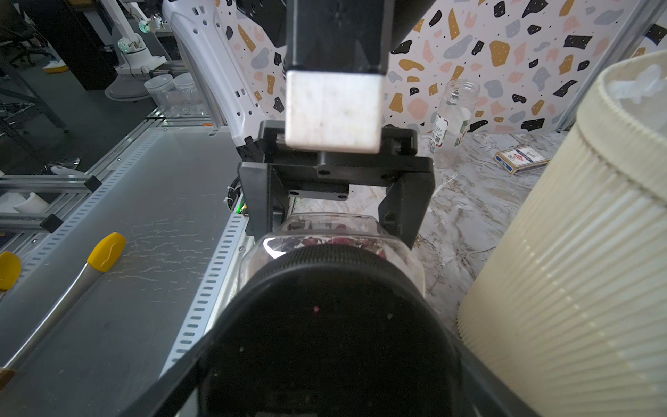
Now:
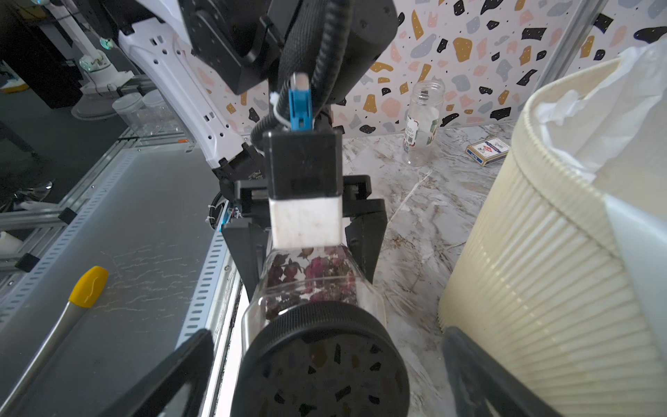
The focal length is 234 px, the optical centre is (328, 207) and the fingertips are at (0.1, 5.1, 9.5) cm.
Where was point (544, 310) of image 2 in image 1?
[602, 309]
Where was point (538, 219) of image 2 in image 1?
[608, 201]
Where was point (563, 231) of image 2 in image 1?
[644, 213]
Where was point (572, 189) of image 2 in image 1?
[664, 158]
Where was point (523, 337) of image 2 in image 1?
[569, 342]
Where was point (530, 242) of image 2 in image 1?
[593, 228]
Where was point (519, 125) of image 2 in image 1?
[592, 96]
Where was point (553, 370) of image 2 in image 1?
[603, 382]
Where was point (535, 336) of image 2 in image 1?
[586, 341]
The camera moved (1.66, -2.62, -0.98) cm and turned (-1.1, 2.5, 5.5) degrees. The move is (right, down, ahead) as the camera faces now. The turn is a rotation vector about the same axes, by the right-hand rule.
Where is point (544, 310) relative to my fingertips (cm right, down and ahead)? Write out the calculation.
Same point in image 1: (602, 309)
Lens distortion: small
With the camera's turn undone = (602, 309) rotated by (1.1, -2.5, -5.5) degrees = (585, 274)
Disparity in x = 585 - 544 = 41 px
Pixels from centre = 585 - 328 = 257 px
Depth = (focal length * move right - pixels from centre * move ahead) / disparity = (234 * 1.66 - 257 * (-0.98)) / 41 = (388.44 - (-251.86)) / 41 = 640.3 / 41 = 15.6 cm
Right of the camera: about 14.5 cm
Down from the camera: about 6.4 cm
Offset = (right, down, depth) - fingertips = (14.5, 6.4, 15.6) - (0.1, 5.1, 9.5) = (14.4, 1.3, 6.1) cm
Would closing now pinch that exact spot? no
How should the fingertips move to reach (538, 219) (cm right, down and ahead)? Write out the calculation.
Same point in image 1: (608, 201)
Lens distortion: small
With the camera's turn undone = (608, 201) rotated by (1.1, -2.5, -5.5) degrees = (583, 172)
Disparity in y = 172 - 219 = -47 px
Pixels from centre = 172 - 207 = -35 px
Depth = (focal length * move down - pixels from centre * move ahead) / disparity = (234 * (-2.62) - (-35) * (-0.98)) / (-47) = (-613.08 - 34.3) / (-47) = -647.38 / (-47) = 13.8 cm
Right of the camera = (x - centre x) * depth / focal length = (538 - 328) * 13.8 / 234 = 12.4 cm
Down from the camera = (y - centre y) * depth / focal length = (219 - 207) * 13.8 / 234 = 0.7 cm
Offset = (right, down, depth) - fingertips = (12.4, 0.7, 13.8) - (0.1, 5.1, 9.5) = (12.3, -4.4, 4.3) cm
Would closing now pinch that exact spot? no
